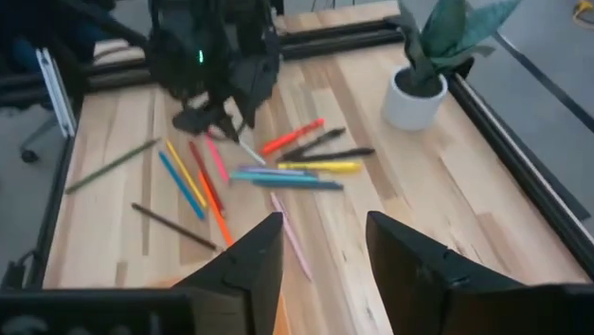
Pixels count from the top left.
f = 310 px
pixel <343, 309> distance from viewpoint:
391 millimeters.
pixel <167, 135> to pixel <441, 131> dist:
501 millimeters.
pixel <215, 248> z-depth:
438 millimeters.
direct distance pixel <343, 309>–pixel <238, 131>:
309 millimeters.
